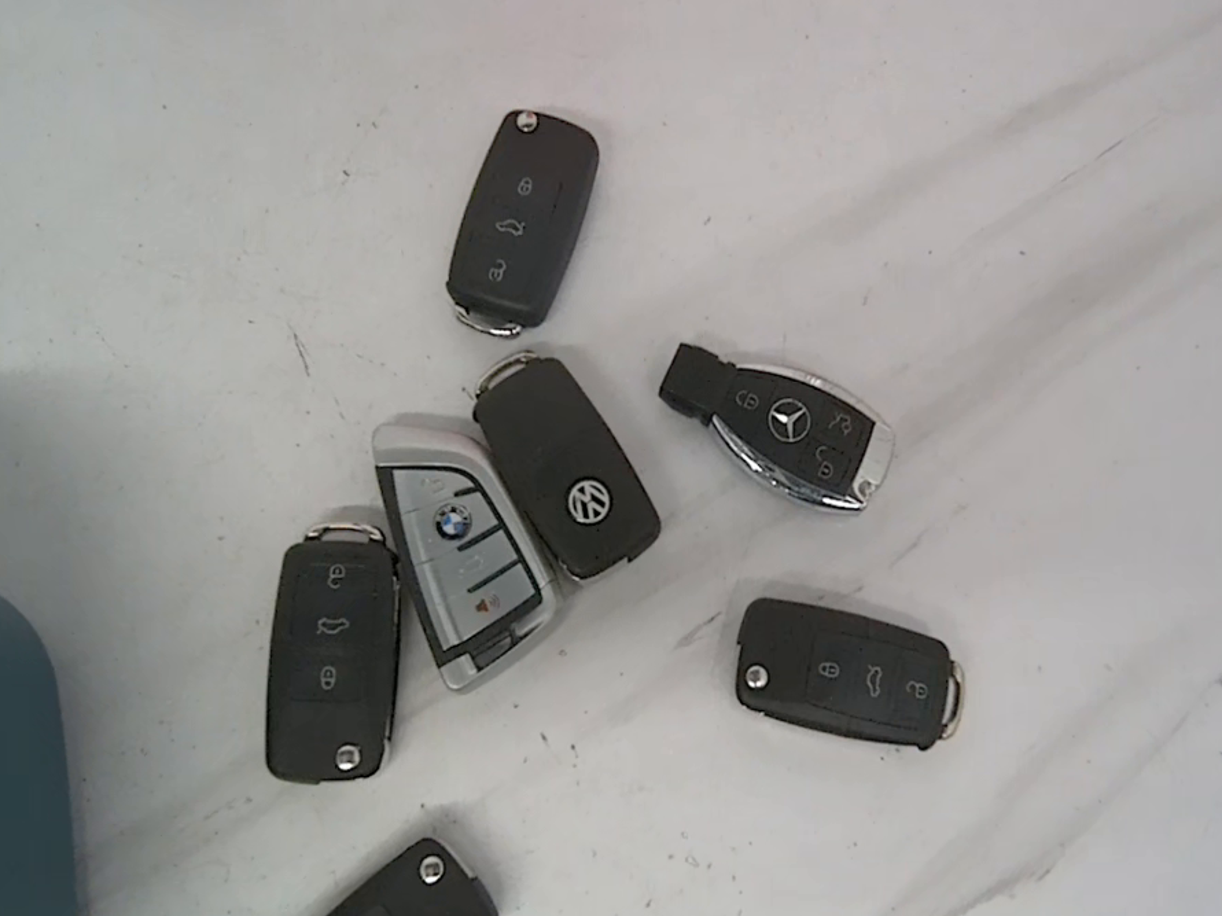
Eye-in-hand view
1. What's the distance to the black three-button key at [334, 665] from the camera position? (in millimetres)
255 millimetres
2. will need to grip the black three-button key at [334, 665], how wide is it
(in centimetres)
3.4 centimetres
